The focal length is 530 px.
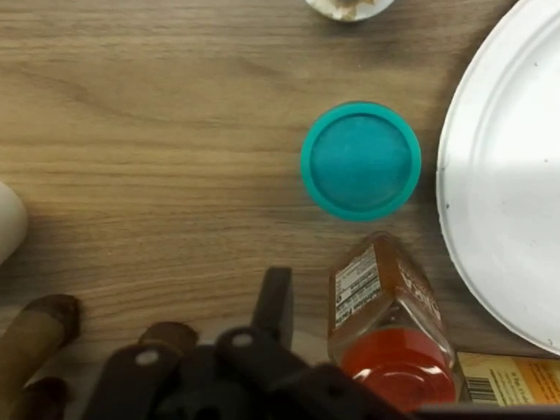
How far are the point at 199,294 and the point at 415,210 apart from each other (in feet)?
0.427

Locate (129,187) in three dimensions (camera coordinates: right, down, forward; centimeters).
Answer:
(-7.9, -1.2, 29.3)

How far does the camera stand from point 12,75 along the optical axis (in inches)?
11.02

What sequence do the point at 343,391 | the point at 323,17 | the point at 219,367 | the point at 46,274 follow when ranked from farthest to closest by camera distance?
1. the point at 46,274
2. the point at 323,17
3. the point at 219,367
4. the point at 343,391

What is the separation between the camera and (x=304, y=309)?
306 mm

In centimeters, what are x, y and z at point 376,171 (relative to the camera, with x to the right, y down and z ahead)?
(4.1, -1.6, 22.4)

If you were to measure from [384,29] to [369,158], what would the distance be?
72 millimetres

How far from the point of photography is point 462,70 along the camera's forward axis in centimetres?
25.4

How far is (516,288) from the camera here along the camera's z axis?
0.908 feet

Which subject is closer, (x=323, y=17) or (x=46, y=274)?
(x=323, y=17)

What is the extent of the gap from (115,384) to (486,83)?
0.208m

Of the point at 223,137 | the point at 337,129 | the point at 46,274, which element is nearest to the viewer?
the point at 337,129

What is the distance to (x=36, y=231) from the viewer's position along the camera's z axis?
30.7cm

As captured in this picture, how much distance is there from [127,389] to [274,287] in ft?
0.165

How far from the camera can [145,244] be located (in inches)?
11.92

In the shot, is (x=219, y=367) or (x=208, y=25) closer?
(x=219, y=367)

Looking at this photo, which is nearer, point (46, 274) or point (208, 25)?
point (208, 25)

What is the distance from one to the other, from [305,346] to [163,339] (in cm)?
8.0

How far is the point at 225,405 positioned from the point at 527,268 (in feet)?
0.728

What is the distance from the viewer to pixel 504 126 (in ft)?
0.834

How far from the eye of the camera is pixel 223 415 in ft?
0.380

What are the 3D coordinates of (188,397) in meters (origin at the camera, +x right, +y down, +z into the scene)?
(-0.018, 0.038, 0.111)

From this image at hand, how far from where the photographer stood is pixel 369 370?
18.9 cm
